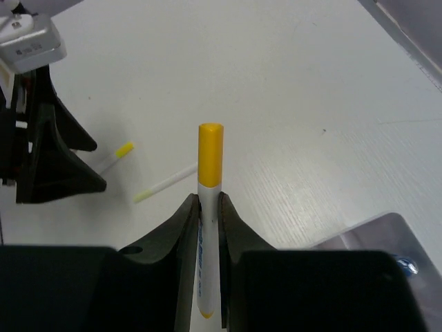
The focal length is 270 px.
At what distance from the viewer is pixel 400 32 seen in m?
0.44

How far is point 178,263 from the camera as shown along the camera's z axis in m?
0.07

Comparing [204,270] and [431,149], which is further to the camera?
[431,149]

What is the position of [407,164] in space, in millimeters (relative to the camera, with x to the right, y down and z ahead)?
(249, -8, 358)

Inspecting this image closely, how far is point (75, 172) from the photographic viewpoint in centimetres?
27.5

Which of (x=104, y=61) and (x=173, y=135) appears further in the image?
(x=104, y=61)

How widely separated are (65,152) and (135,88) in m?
0.26

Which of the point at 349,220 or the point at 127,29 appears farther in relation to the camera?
the point at 127,29

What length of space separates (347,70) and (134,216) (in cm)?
39.5

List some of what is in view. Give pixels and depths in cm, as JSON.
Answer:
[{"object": "yellow cap", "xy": [210, 155], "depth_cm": 13.3}]

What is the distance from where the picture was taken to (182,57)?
48.2cm

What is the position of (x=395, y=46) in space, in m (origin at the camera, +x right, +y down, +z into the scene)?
(0.268, -0.191, 0.412)

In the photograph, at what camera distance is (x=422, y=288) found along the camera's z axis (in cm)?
22.0

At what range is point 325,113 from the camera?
401mm

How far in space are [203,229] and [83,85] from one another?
47.2 centimetres

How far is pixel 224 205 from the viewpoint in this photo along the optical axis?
124 mm

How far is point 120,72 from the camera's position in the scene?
0.50m

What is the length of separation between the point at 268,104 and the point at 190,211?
34.2 cm
